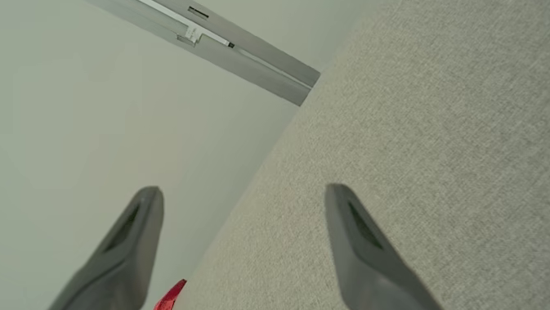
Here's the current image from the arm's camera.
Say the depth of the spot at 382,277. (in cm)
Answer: Roughly 8.1 cm.
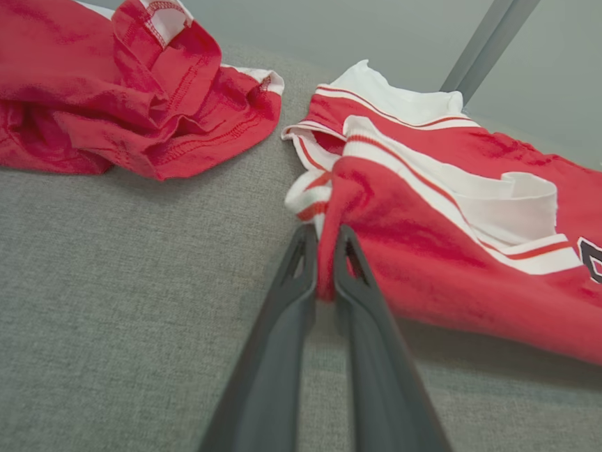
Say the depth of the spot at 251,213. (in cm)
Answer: Roughly 19.1 cm.
